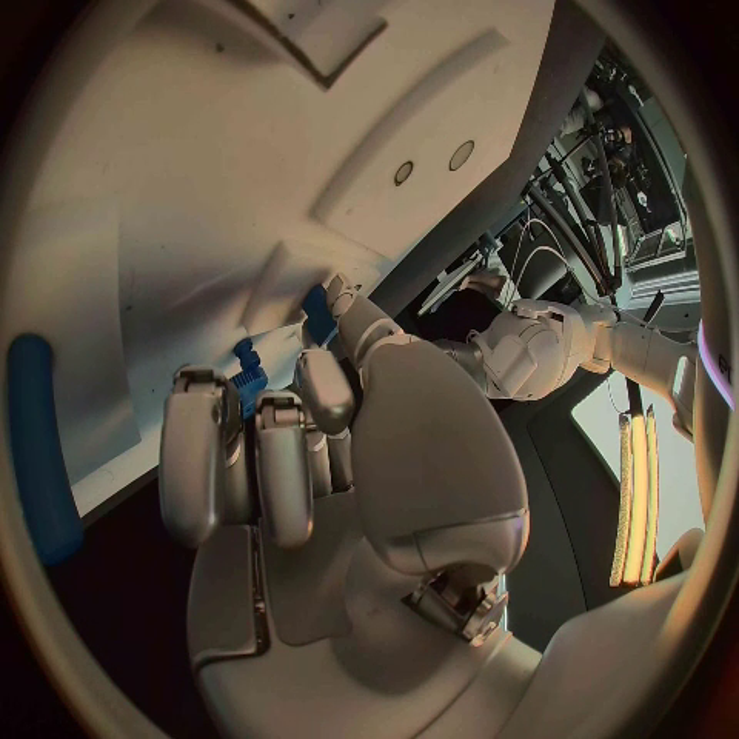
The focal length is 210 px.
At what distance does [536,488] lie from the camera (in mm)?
1514

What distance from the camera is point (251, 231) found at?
68 mm

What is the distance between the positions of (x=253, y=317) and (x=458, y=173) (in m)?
0.156

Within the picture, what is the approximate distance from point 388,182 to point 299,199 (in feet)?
0.144

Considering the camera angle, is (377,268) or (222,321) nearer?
(222,321)

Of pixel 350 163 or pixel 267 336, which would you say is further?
pixel 267 336

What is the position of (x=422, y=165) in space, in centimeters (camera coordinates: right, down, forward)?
(3.0, -8.5, 8.6)

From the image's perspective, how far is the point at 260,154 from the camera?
0.046 meters

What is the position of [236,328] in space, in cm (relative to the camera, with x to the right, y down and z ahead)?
(-7.6, -1.9, 10.8)

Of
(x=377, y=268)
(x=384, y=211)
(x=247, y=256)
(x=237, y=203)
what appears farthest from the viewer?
(x=377, y=268)

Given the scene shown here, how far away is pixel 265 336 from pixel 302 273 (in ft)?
0.195

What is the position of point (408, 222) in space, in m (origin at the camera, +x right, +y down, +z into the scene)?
(0.033, -0.086, 0.137)

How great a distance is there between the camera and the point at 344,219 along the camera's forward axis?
8.9 centimetres

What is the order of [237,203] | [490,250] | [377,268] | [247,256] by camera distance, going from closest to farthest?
[237,203]
[247,256]
[377,268]
[490,250]

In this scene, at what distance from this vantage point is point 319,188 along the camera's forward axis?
0.243ft

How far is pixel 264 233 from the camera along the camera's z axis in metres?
0.073

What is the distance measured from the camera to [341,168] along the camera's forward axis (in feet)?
0.235

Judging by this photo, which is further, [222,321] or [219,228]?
[222,321]

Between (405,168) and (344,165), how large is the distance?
0.107 feet

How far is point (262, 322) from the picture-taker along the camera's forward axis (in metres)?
0.110

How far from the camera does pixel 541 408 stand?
6.736 ft

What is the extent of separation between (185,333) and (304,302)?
72 mm
